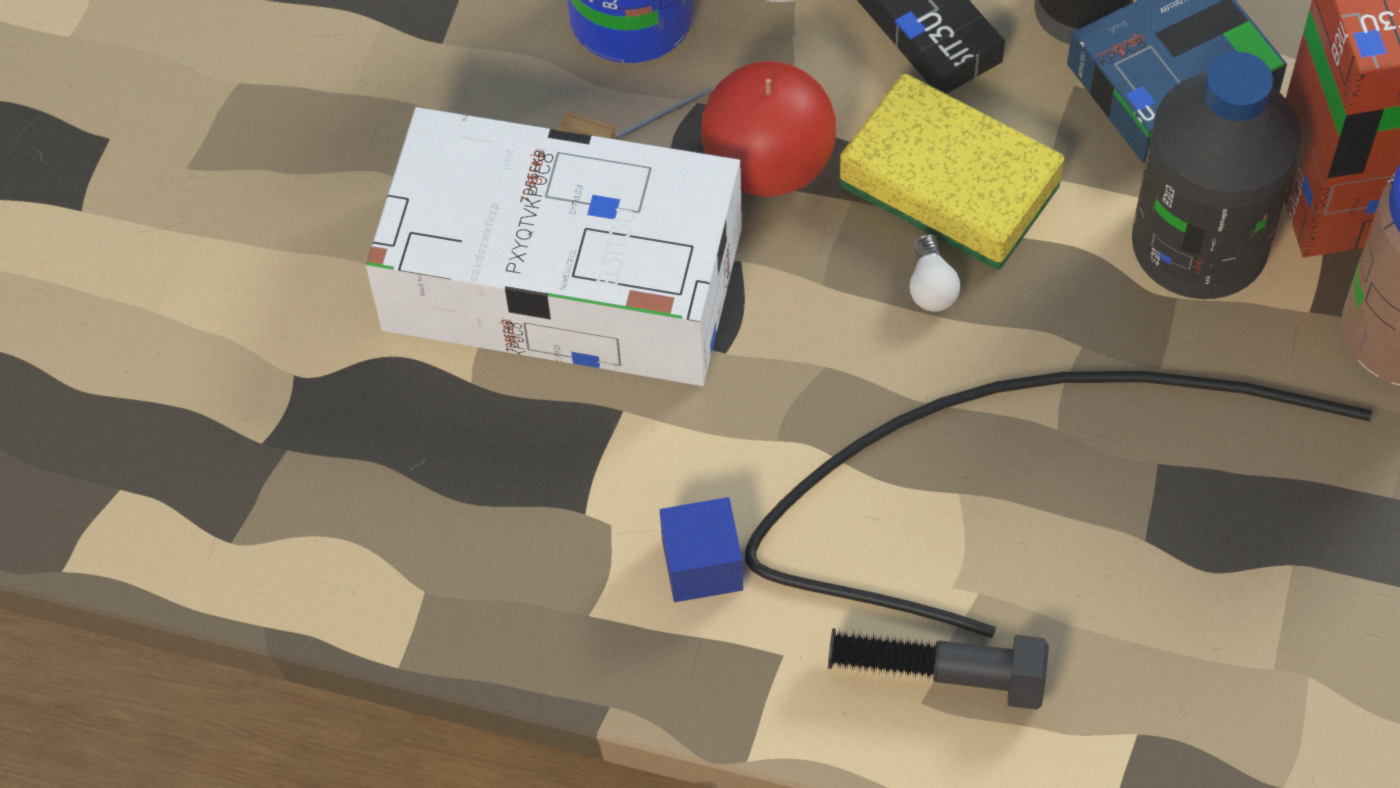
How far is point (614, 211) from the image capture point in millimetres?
1375

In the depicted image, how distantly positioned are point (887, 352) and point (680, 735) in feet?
0.742

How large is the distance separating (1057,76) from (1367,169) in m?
0.190

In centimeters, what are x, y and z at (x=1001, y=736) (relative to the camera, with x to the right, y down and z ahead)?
(13.9, 15.7, 130.7)

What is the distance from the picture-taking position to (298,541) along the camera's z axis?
4.478 feet

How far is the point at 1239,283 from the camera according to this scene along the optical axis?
4.629 ft

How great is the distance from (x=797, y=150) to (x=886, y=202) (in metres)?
0.061

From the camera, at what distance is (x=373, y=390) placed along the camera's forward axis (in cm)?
140.4

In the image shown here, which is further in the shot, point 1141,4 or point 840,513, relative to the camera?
point 1141,4

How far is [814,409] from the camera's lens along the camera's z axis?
1393mm

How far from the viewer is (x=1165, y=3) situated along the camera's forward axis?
1.469 meters

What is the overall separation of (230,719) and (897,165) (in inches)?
34.72

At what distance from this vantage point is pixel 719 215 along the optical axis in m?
1.373

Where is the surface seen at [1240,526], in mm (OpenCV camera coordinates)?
(258, 63, 1356)

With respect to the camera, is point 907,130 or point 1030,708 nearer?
point 1030,708

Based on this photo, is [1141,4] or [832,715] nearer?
[832,715]

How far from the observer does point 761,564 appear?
4.419ft
